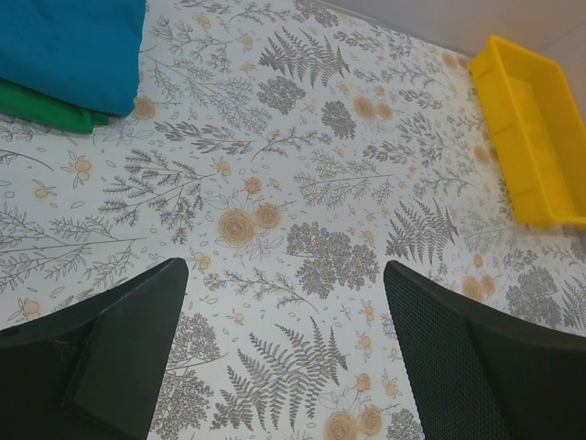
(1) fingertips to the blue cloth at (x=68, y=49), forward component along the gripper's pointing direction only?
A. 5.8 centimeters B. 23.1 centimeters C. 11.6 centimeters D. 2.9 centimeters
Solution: B
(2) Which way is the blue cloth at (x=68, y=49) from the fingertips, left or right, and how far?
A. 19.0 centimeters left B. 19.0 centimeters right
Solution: A
